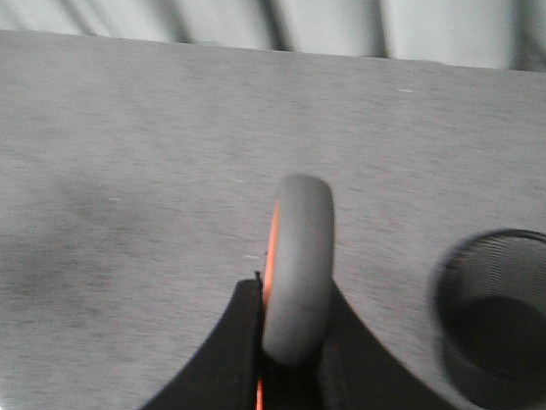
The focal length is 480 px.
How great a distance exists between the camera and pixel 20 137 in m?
0.649

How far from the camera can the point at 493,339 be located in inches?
13.30

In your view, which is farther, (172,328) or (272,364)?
(172,328)

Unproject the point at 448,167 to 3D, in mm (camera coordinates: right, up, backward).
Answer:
(158, 34, -429)

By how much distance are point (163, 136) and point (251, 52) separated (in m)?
0.160

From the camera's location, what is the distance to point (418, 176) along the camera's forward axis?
0.433m

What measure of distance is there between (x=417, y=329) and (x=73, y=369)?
0.289 meters

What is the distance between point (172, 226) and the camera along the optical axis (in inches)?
19.07

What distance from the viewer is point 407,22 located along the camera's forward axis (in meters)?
0.499

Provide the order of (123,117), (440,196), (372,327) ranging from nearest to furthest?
(372,327), (440,196), (123,117)

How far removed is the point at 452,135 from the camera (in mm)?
447

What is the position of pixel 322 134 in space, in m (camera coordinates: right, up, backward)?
(0.052, 0.073, -0.495)

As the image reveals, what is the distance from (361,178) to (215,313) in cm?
18.1

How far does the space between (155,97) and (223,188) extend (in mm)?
199

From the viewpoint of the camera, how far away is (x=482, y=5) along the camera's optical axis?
0.445 meters

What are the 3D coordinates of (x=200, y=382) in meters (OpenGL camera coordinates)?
(-0.011, -0.026, -0.073)

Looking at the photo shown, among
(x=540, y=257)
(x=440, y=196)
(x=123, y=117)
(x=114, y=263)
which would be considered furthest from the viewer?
(x=123, y=117)

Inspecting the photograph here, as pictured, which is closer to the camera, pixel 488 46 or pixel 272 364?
pixel 272 364

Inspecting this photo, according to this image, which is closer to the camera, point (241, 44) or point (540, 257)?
point (540, 257)

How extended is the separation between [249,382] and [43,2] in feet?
2.777

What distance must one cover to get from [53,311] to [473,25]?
19.29 inches

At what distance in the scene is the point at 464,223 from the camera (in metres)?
0.395

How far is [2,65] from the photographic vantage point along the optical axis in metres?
0.780
